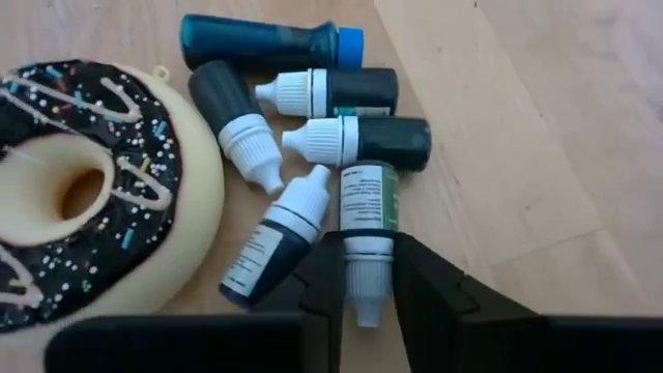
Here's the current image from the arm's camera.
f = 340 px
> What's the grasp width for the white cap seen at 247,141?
0.6 inches
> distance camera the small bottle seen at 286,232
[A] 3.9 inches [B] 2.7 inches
A
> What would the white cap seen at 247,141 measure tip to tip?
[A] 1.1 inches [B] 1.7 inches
A
